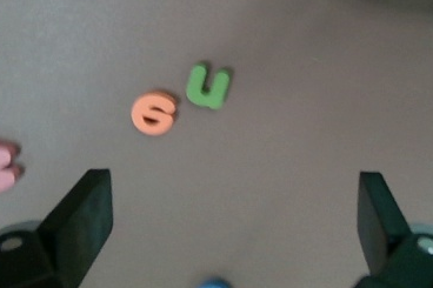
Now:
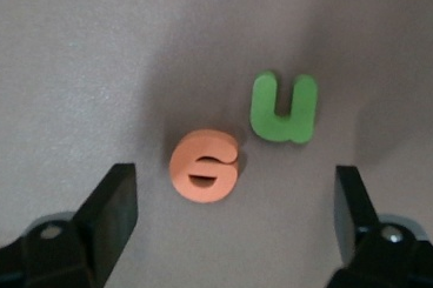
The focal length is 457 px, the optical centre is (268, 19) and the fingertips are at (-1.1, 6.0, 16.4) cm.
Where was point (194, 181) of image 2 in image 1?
[145, 121]
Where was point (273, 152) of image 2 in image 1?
[197, 112]
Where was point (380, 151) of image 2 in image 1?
[262, 121]
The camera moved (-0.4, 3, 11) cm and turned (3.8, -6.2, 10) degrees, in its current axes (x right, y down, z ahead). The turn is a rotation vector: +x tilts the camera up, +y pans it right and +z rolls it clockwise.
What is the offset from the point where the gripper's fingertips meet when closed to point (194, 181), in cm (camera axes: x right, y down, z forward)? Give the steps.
Same point in image 1: (145, 121)
Lens distortion: small, but the shift is too small to rely on once the turn is undone
Depth by eye: about 17.2 cm
Right of the camera = (x - centre x) * depth / focal length = (194 - 268) * 17.2 / 457 = -2.8 cm
Down from the camera = (y - centre y) * depth / focal length = (181 - 19) * 17.2 / 457 = 6.1 cm
Offset = (right, down, depth) - fingertips = (-2.8, 6.1, 17.2) - (-1.1, 6.0, 16.4) = (-1.7, 0.1, 0.8) cm
Would closing now pinch that exact spot? maybe
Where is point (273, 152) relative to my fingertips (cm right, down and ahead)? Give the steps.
Same point in image 1: (197, 112)
Lens distortion: small
With the camera's turn undone = (197, 112) rotated by (-3.8, 6.2, -10) degrees = (266, 150)
Shift in x = 266 - 273 = -7 px, too small to triangulate
Depth by eye: about 17.4 cm
Right of the camera = (x - centre x) * depth / focal length = (273 - 268) * 17.4 / 457 = 0.2 cm
Down from the camera = (y - centre y) * depth / focal length = (152 - 19) * 17.4 / 457 = 5.1 cm
Offset = (right, down, depth) - fingertips = (0.2, 5.1, 17.4) - (-1.1, 6.0, 16.4) = (1.3, -0.9, 1.0) cm
Would closing now pinch that exact spot? maybe
